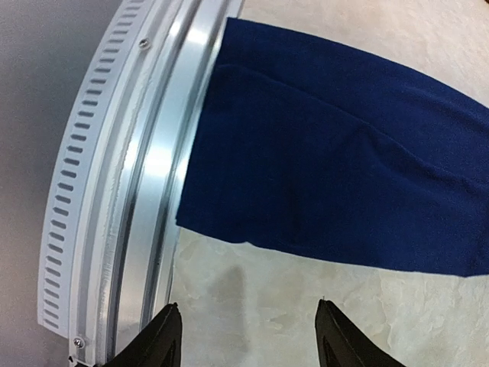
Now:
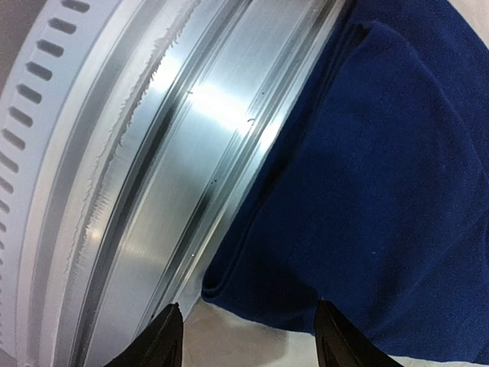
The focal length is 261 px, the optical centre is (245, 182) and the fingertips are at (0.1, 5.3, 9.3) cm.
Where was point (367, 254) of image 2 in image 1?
[268, 180]
